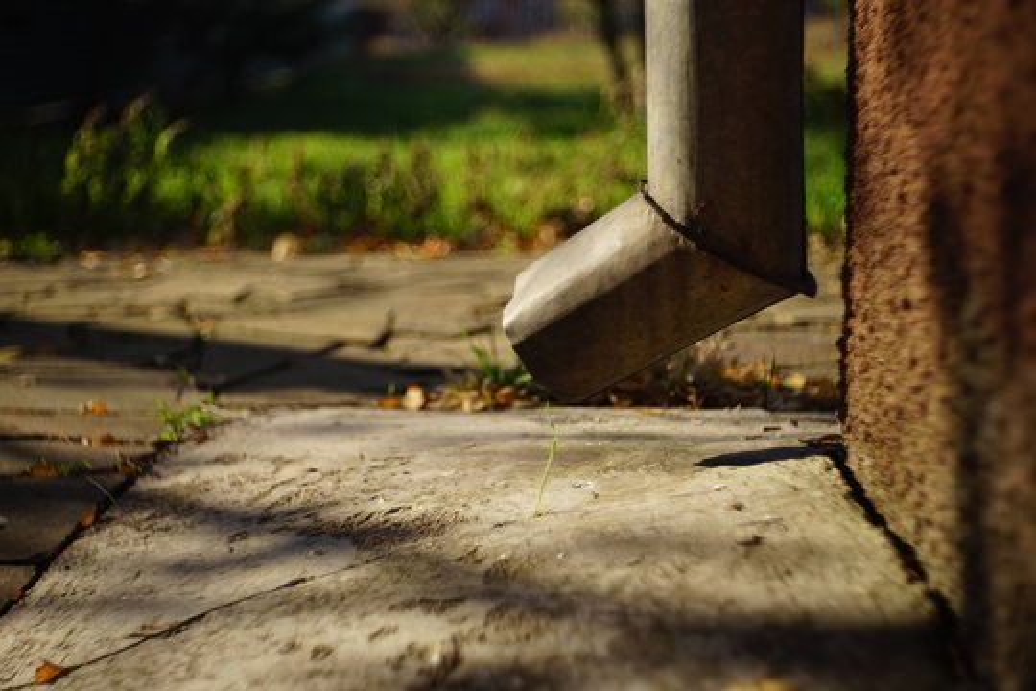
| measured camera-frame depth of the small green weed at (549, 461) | 993 mm |
